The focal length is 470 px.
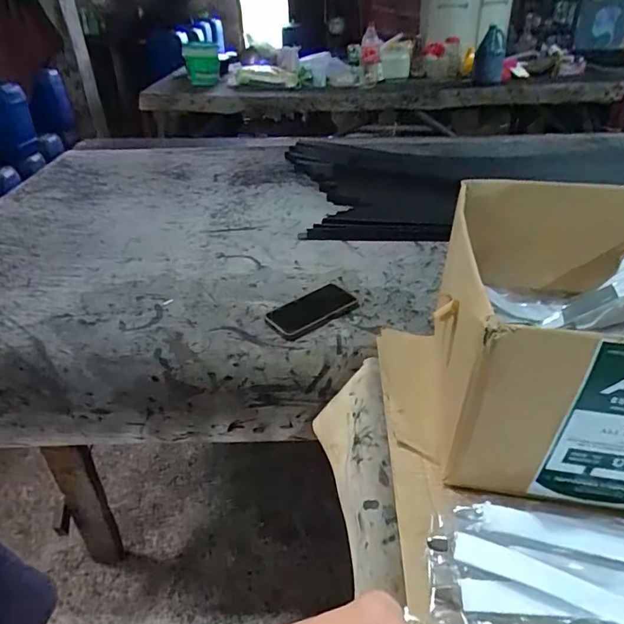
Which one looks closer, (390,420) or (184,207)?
(390,420)

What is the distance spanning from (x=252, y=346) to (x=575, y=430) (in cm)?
47.3

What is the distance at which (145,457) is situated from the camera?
151.4 centimetres

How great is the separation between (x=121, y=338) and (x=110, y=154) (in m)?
0.90

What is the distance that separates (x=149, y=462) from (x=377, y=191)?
1.08 m

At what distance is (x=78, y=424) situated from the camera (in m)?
0.82

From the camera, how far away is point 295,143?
1657mm

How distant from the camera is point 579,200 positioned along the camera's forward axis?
2.229ft

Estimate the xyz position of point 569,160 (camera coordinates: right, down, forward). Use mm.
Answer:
(858, -506, 1580)

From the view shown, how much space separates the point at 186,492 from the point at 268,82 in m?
2.04

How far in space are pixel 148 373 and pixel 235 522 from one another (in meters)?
0.79

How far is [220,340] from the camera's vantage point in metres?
0.78

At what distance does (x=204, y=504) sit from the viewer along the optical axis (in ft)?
4.60

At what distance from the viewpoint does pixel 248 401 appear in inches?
31.03

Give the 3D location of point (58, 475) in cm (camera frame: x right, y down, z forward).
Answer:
(-55.1, 35.5, 103.2)

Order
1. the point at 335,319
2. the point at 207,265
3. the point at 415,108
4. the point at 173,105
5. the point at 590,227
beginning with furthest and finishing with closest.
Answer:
the point at 415,108 → the point at 173,105 → the point at 207,265 → the point at 335,319 → the point at 590,227

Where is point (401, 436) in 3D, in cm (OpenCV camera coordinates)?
(11.3, 15.7, 59.9)

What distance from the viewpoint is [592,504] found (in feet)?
1.72

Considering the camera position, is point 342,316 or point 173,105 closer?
point 342,316

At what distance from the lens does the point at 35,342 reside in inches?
30.44

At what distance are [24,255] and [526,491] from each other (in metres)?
1.03

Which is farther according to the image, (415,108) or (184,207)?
(415,108)

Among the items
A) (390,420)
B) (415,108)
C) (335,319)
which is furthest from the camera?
(415,108)
